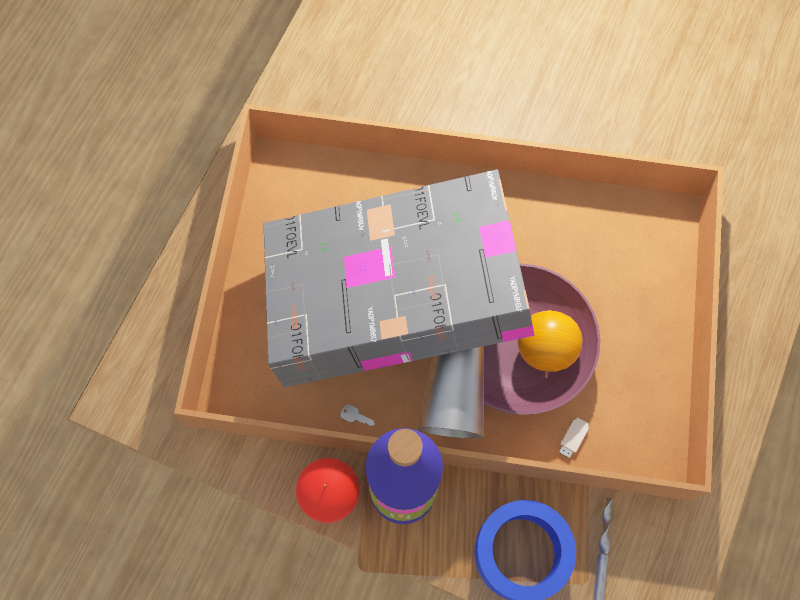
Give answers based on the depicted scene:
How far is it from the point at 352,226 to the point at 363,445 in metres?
0.252

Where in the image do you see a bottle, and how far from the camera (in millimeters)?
[403,475], 871 millimeters

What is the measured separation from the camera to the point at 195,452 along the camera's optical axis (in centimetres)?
111.4

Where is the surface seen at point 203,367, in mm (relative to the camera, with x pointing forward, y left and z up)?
(1132, 237, -81)

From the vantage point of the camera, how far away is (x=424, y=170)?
123.1 centimetres

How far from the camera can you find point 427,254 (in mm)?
1043

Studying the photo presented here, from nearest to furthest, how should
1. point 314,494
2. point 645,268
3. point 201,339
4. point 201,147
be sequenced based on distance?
point 314,494
point 201,339
point 645,268
point 201,147

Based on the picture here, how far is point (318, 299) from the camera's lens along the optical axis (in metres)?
1.041

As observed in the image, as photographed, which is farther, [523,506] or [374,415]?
[374,415]

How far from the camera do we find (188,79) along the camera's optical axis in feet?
6.981

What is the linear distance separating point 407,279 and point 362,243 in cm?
7.8

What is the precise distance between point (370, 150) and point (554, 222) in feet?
0.848

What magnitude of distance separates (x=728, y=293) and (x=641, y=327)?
12.3 centimetres

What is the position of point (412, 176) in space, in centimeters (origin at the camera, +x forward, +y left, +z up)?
(122.8, -1.6, 16.2)

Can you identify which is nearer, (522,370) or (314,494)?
(314,494)

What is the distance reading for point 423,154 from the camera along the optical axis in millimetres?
1225

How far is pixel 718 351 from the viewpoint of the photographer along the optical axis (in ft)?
3.793

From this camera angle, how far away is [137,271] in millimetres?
1978

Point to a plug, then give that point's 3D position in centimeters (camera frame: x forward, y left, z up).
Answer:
[573, 437], at (111.0, -20.5, -16.3)
